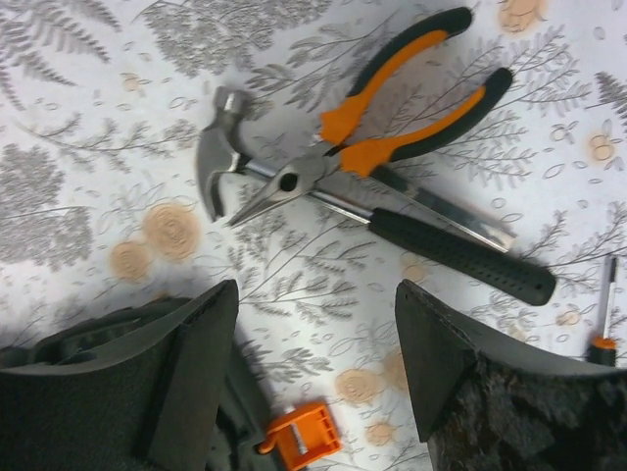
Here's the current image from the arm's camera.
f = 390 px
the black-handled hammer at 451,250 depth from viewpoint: 8.2 inches
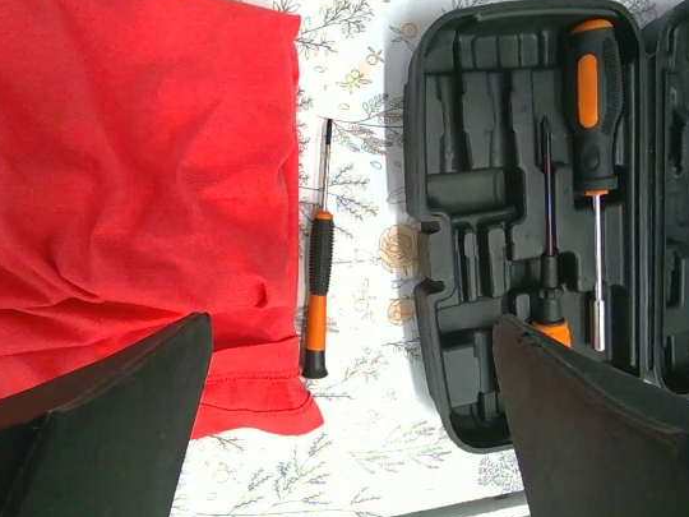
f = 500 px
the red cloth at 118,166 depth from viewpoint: 9.0 inches
